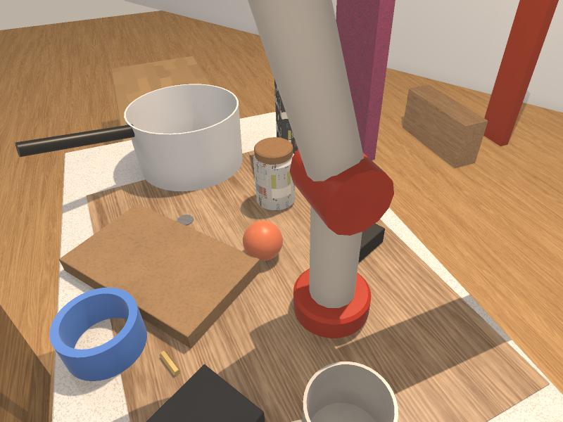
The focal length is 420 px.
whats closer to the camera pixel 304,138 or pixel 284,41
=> Pixel 284,41.
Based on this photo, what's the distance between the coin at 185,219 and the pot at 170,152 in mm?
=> 114 millimeters.
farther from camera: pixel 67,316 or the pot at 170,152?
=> The pot at 170,152.
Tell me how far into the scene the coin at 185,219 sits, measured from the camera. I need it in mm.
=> 684 millimeters.
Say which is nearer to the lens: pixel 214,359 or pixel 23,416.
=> Pixel 214,359.
